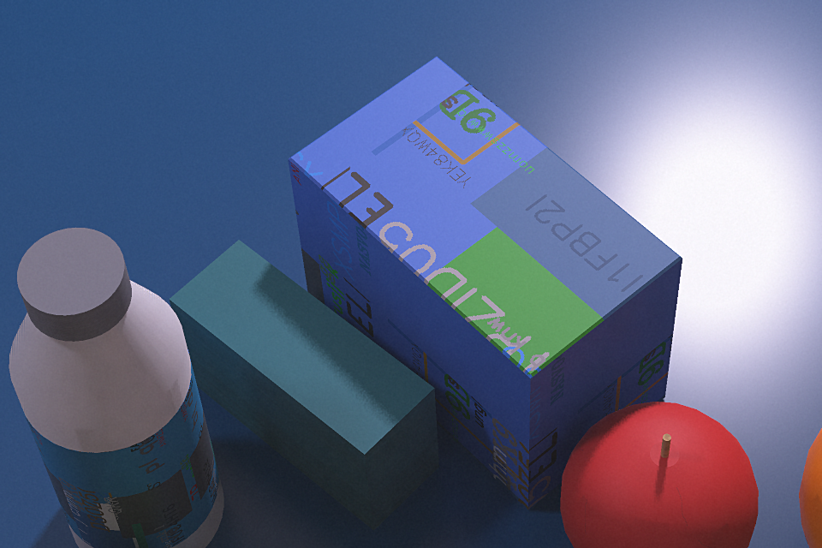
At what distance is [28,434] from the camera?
2.172 ft

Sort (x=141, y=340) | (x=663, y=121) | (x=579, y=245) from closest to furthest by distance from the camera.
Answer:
(x=141, y=340) < (x=579, y=245) < (x=663, y=121)

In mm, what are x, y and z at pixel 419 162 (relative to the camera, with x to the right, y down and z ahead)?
(3, -36, 618)

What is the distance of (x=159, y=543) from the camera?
0.612 metres

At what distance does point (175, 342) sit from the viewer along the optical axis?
1.843ft

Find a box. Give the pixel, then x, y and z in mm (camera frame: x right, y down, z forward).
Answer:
(486, 272), at (23, 0, 591)

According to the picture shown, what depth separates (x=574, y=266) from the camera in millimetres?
591

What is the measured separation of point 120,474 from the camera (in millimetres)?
573

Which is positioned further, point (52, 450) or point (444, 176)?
point (444, 176)

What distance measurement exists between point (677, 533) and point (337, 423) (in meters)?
0.111

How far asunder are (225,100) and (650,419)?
9.50 inches

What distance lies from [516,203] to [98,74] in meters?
0.225

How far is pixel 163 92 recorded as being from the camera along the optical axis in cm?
75.0

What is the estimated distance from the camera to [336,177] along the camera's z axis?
0.615 meters

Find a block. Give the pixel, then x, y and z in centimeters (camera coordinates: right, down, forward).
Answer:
(309,384), at (-3.2, 3.5, 61.0)

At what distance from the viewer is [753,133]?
726mm

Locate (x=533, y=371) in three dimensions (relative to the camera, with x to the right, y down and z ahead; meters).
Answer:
(0.037, 0.029, 0.570)

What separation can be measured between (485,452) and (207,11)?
24.1 cm

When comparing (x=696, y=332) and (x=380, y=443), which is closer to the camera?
(x=380, y=443)
